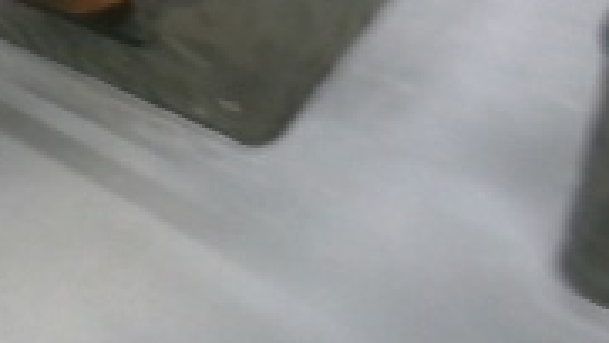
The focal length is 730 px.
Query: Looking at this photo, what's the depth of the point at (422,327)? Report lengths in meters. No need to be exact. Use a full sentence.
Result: The point at (422,327) has a depth from the camera of 0.19 meters.
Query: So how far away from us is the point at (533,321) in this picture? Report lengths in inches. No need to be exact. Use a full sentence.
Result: The z-distance from the camera to the point at (533,321) is 7 inches.
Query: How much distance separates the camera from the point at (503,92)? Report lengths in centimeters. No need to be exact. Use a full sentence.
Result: The distance from the camera to the point at (503,92) is 23 centimeters.
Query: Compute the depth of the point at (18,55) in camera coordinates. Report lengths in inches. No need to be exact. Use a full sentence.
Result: The point at (18,55) appears at a camera distance of 11 inches.
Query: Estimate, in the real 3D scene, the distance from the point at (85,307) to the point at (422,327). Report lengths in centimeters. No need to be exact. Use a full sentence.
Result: The direct distance between the point at (85,307) and the point at (422,327) works out to 9 centimeters.
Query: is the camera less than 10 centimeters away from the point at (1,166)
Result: no
